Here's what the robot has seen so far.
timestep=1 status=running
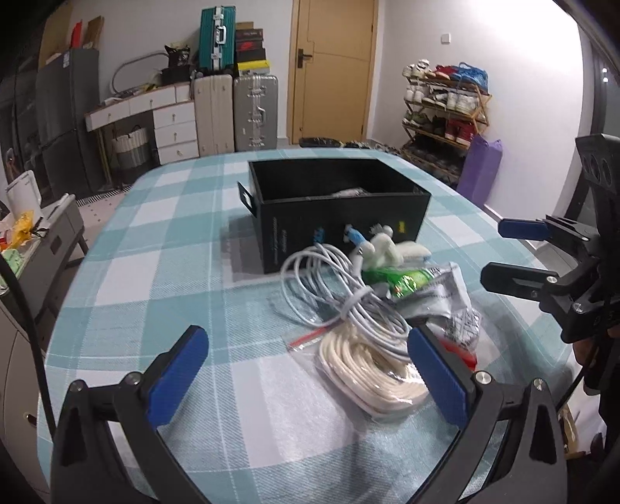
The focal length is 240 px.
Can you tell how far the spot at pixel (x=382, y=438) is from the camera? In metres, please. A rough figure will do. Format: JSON {"answer_m": 0.11}
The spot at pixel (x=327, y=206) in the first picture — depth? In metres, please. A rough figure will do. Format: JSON {"answer_m": 0.19}
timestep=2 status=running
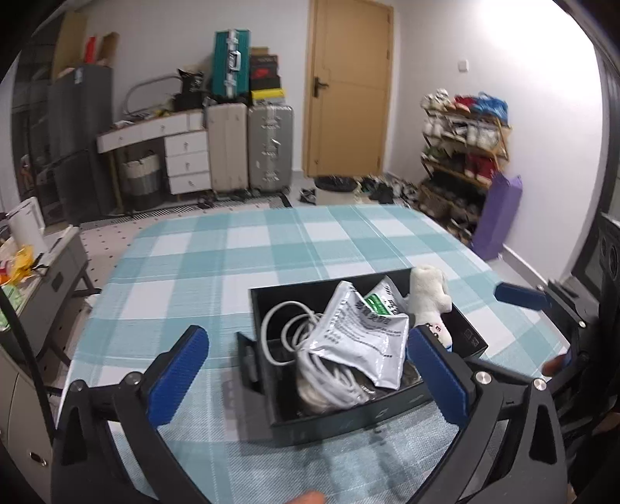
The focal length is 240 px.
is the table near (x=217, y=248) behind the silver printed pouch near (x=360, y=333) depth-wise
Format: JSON {"answer": true}
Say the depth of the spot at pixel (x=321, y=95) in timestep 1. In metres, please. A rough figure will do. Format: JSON {"answer_m": 2.01}
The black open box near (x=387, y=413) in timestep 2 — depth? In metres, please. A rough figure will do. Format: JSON {"answer_m": 0.15}
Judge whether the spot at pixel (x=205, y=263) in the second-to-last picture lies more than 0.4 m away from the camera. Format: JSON {"answer": false}
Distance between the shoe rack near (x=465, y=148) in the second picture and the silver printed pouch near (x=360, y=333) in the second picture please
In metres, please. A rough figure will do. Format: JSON {"answer_m": 1.64}
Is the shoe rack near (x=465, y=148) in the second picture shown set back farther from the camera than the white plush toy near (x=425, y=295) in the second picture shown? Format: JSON {"answer": true}
